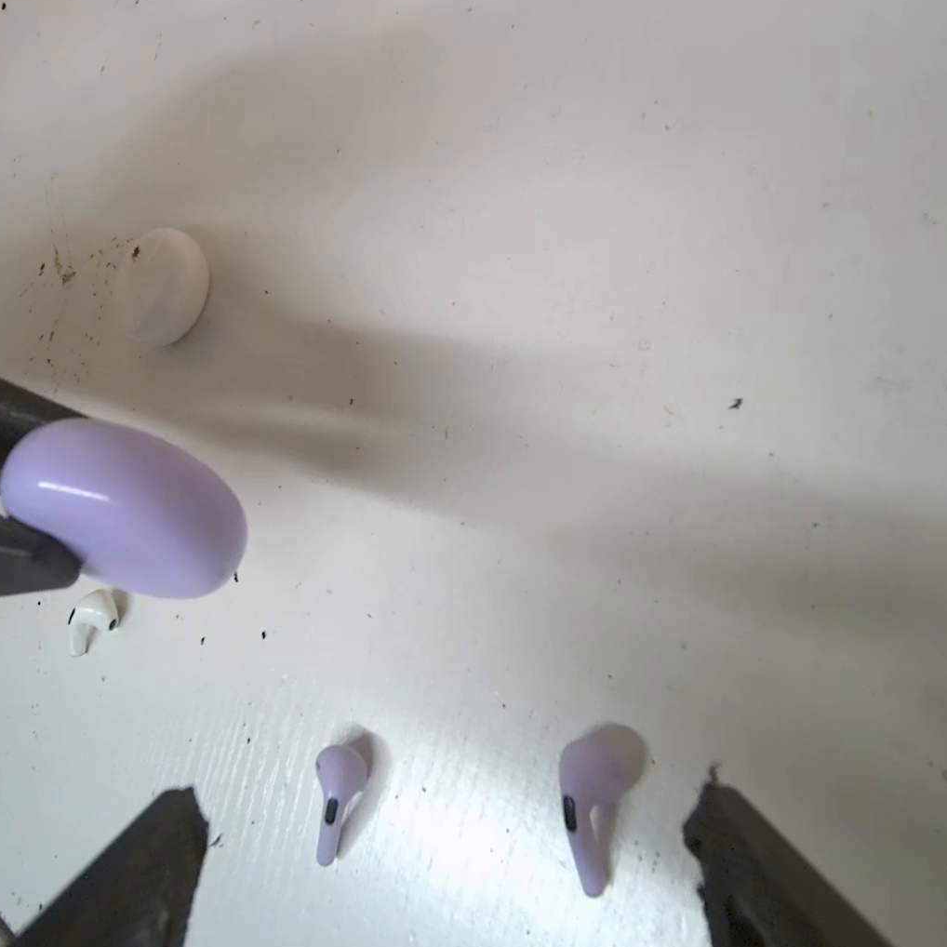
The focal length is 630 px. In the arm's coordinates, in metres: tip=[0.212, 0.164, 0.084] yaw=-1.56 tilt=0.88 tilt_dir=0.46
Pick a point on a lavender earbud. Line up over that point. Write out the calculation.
Lavender earbud: pixel (593, 797)
Spot straight below the gripper: (570, 767)
Gap right in the picture ≈ 0.005 m
Gap up in the picture ≈ -0.006 m
Picture right, in the arm's axes = (cos(yaw), sin(yaw)) = (cos(-1.56), sin(-1.56)) = (0.011, -1.000)
Picture up, in the arm's axes = (-sin(yaw), cos(yaw)) = (1.000, 0.011)
Move = gap right × picture right + gap up × picture up = 0.005 × (0.011, -1.000) + (-0.006) × (1.000, 0.011) = (-0.006, -0.005) m
Target = tip + move = (0.212, 0.164) + (-0.006, -0.005) = (0.206, 0.159) m
Distance to move = √((-0.006)² + (-0.005)²) = 0.008 m
Lined up before moving (within 0.02 m)? 0.008 < 0.02, so yes
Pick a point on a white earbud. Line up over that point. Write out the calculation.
White earbud: pixel (91, 618)
Spot straight below the gripper: (570, 767)
Gap right in the picture ≈ -0.199 m
Gap up in the picture ≈ 0.042 m
Picture right, in the arm's axes = (cos(yaw), sin(yaw)) = (cos(-1.56), sin(-1.56)) = (0.011, -1.000)
Picture up, in the arm's axes = (-sin(yaw), cos(yaw)) = (1.000, 0.011)
Move = gap right × picture right + gap up × picture up = -0.199 × (0.011, -1.000) + 0.042 × (1.000, 0.011) = (0.040, 0.199) m
Target = tip + move = (0.212, 0.164) + (0.040, 0.199) = (0.252, 0.363) m
Distance to move = √(0.040² + 0.199²) = 0.203 m
Lined up before moving (within 0.02 m)? 0.203 ≥ 0.02, so no
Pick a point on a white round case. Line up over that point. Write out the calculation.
White round case: pixel (164, 286)
Spot straight below the gripper: (570, 767)
Gap right in the picture ≈ -0.162 m
Gap up in the picture ≈ 0.169 m
Picture right, in the arm's axes = (cos(yaw), sin(yaw)) = (cos(-1.56), sin(-1.56)) = (0.011, -1.000)
Picture up, in the arm's axes = (-sin(yaw), cos(yaw)) = (1.000, 0.011)
Move = gap right × picture right + gap up × picture up = -0.162 × (0.011, -1.000) + 0.169 × (1.000, 0.011) = (0.167, 0.164) m
Target = tip + move = (0.212, 0.164) + (0.167, 0.164) = (0.379, 0.328) m
Distance to move = √(0.167² + 0.164²) = 0.234 m
Lined up before moving (within 0.02 m)? 0.234 ≥ 0.02, so no
